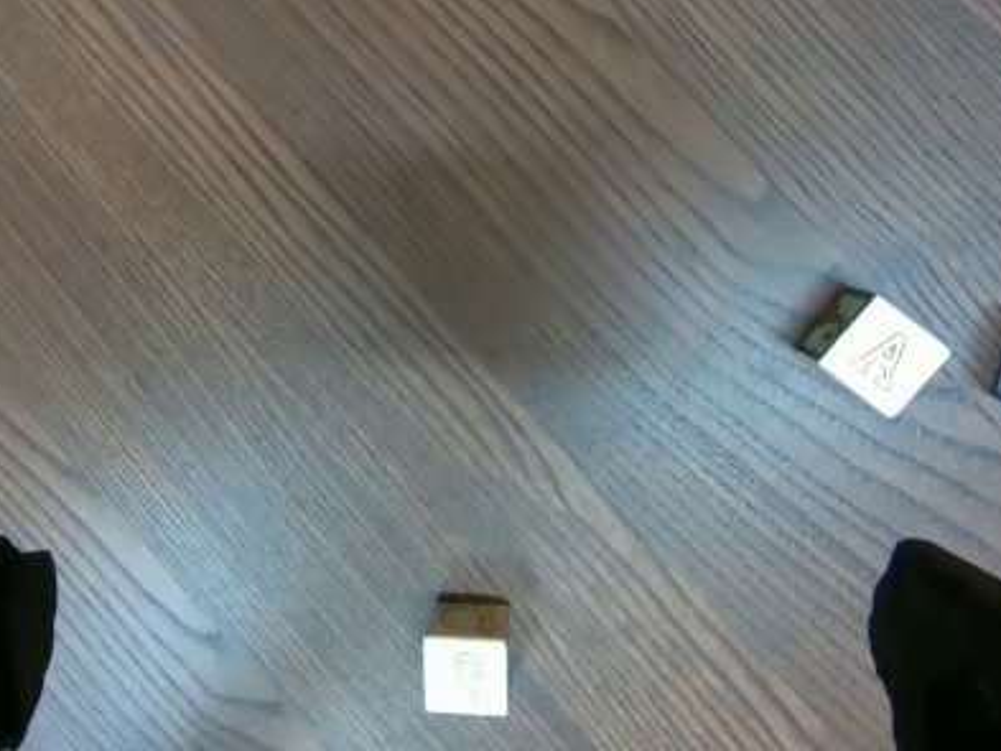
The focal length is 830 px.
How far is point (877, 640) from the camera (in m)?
0.093
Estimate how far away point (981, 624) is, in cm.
7.5
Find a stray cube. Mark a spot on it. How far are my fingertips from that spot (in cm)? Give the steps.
Where the fingertips would meet: pixel (423, 587), depth: about 9.5 cm
Stray cube: pixel (464, 645), depth: about 30.1 cm
Forward = object depth - fingertip depth = 30.1 - 9.5 = 20.6 cm
Right of the fingertips: about 1.3 cm
Down from the fingertips: about 9.4 cm
Distance = sqrt(forward^2 + right^2 + down^2) = sqrt(20.6^2 + 1.3^2 + 9.4^2) = 22.7 cm
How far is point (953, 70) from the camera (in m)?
0.284
